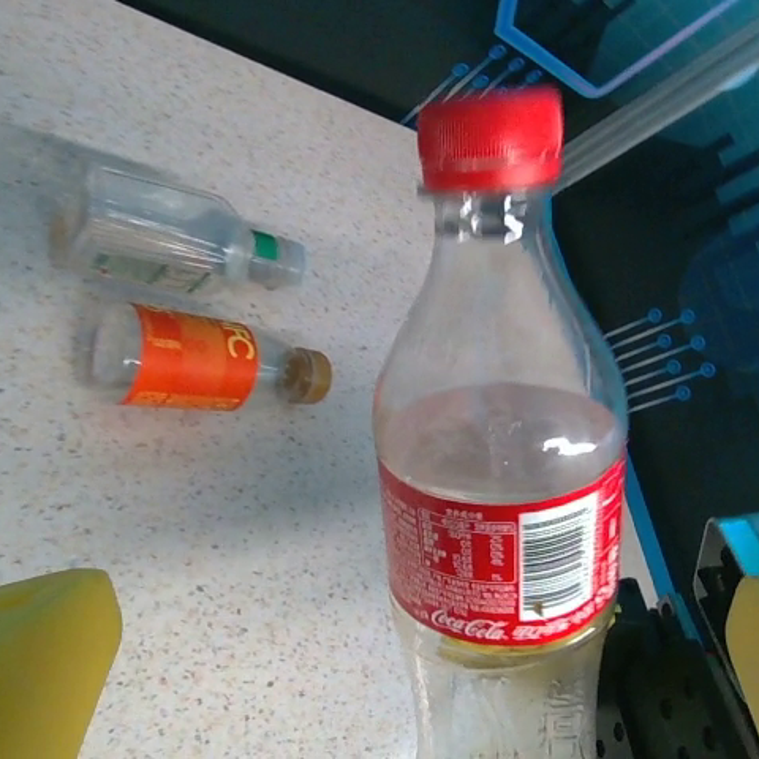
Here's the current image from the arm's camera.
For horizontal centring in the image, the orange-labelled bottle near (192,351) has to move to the right.
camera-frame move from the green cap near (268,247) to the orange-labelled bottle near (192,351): 1.0 in to the left, 3.0 in down and 3.2 in back
